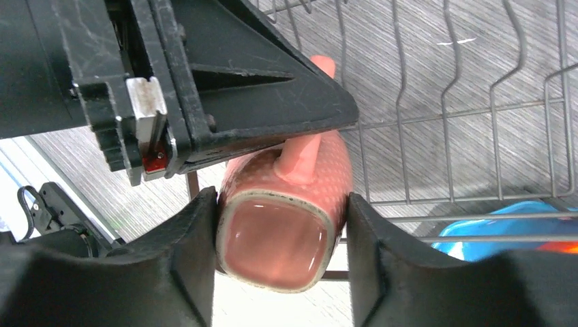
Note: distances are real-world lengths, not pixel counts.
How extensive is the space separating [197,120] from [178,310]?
0.056 metres

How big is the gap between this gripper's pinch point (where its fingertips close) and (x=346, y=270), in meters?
0.147

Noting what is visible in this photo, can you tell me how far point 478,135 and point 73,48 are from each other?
25.1 centimetres

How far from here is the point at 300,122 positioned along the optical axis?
0.114 metres

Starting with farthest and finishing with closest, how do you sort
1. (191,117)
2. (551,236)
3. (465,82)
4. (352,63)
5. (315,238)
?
(352,63) > (465,82) > (551,236) > (315,238) > (191,117)

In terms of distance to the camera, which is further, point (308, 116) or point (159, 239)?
point (308, 116)

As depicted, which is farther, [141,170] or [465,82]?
[465,82]

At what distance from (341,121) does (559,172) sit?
19.3 cm

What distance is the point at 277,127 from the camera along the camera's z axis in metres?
0.101

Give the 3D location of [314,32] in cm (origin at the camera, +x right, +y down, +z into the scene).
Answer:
(2.1, -11.8, 26.1)

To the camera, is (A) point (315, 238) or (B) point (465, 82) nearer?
(A) point (315, 238)

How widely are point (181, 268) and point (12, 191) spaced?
0.498 metres

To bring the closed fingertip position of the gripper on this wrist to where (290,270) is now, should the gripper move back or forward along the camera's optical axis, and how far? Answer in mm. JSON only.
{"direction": "back", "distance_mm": 30}

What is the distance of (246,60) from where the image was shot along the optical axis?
10.9 cm

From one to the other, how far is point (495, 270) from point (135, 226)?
380mm

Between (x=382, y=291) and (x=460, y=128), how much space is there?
18.6cm

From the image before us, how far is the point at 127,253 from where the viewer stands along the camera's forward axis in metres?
0.071

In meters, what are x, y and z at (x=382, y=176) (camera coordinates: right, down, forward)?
(0.079, 0.010, 0.252)

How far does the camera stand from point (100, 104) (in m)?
0.066

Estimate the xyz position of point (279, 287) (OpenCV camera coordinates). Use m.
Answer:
(-0.005, 0.051, 0.121)

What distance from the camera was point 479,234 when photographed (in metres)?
0.216

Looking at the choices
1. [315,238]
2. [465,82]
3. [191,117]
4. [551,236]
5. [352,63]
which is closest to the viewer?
[191,117]

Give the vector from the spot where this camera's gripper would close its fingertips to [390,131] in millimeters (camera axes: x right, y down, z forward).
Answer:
(87, -45, 97)

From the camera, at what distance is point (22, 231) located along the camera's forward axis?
0.416 m

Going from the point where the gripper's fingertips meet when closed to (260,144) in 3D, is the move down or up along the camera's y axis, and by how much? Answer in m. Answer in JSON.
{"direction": "up", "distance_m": 0.024}

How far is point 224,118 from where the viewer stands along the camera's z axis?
9.9cm

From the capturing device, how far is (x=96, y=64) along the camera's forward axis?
0.210ft
